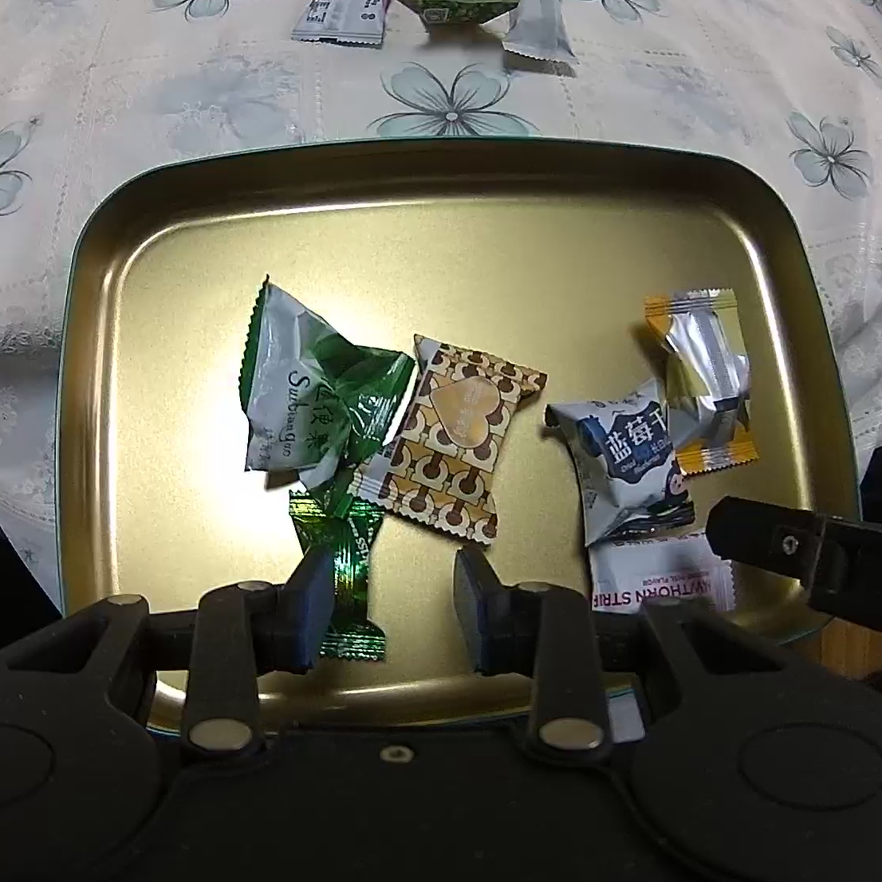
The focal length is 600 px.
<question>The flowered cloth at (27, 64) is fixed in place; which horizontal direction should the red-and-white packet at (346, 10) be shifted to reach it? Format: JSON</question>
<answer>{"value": "left"}</answer>
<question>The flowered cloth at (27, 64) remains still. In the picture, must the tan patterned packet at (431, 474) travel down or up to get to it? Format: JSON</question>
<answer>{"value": "up"}</answer>
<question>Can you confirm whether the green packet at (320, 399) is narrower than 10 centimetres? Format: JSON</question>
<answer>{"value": true}</answer>
